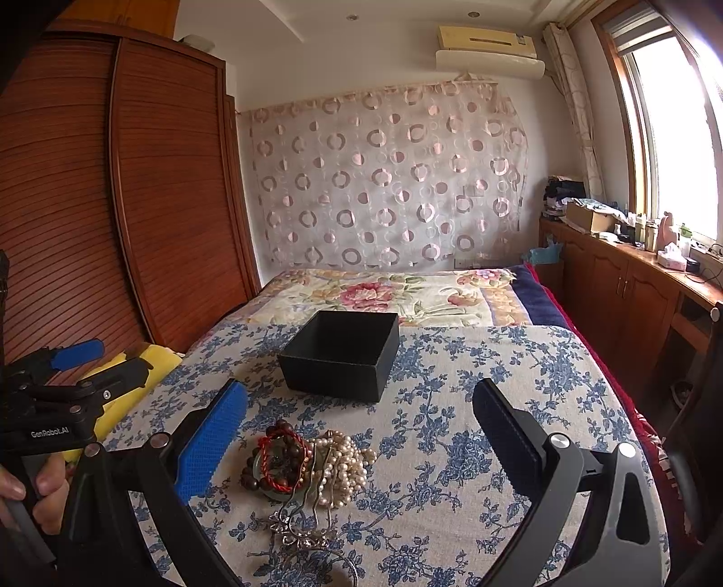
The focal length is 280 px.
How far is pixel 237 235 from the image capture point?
4.485ft

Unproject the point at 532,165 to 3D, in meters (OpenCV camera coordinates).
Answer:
(1.355, -1.088, 1.676)

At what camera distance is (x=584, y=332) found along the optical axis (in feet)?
4.207

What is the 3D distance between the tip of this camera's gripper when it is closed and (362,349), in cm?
28.4

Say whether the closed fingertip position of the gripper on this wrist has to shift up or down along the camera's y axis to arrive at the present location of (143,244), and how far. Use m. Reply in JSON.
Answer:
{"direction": "up", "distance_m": 0.252}

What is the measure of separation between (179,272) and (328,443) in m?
1.051

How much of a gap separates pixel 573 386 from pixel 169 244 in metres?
1.258

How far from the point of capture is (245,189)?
2168 mm

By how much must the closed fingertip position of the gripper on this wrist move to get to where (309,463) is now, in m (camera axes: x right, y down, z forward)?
(-0.048, 0.109, 0.093)

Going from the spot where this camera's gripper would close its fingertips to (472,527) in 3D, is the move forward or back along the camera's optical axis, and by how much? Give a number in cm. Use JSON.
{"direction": "forward", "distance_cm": 2.6}

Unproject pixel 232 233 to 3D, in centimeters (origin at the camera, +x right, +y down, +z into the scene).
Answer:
(-67.2, -37.4, 133.1)

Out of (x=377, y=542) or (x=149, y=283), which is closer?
(x=377, y=542)

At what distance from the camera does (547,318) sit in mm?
911

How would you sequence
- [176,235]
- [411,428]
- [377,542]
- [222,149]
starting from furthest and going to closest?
1. [222,149]
2. [176,235]
3. [411,428]
4. [377,542]

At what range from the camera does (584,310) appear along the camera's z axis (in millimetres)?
1296

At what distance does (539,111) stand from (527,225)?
3.287ft

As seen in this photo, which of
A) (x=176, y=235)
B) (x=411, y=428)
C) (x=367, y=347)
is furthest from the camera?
(x=176, y=235)

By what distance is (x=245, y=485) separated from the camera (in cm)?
20.3

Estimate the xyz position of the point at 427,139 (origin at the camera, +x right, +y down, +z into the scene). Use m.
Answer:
(0.501, -1.237, 1.778)

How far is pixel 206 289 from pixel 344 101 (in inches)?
68.21

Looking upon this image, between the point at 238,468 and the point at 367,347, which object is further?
the point at 367,347

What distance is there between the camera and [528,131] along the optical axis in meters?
1.564

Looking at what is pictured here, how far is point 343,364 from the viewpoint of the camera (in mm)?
297

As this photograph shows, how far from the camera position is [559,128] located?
1.471m

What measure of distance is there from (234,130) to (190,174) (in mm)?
1327

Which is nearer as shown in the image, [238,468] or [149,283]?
[238,468]

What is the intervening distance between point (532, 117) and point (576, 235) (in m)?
1.049
